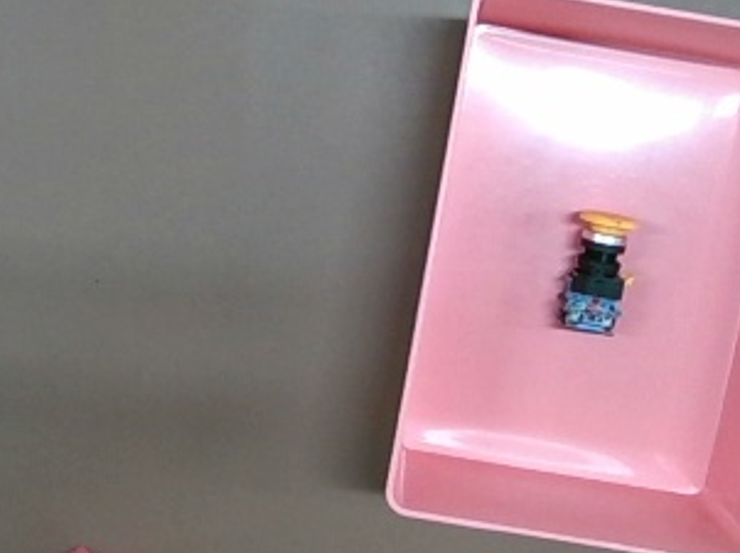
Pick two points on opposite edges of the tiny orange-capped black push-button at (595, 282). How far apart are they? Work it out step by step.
Real size ≈ 8.1 cm
Edges: (586, 333), (608, 214)
Apparent size = √((608 − 586)² + (333 − 214)²) = 121 px
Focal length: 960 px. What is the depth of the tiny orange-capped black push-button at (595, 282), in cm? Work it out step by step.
Distance = focal length × real size / apparent size = 960 × 8.1 / 121 = 64.3 cm
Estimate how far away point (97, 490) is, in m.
0.694
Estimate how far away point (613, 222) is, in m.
0.635
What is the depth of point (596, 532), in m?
0.598
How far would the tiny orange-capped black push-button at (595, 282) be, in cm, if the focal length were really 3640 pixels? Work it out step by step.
Distance = focal length × real size / apparent size = 3640 × 8.1 / 121 = 243.7 cm
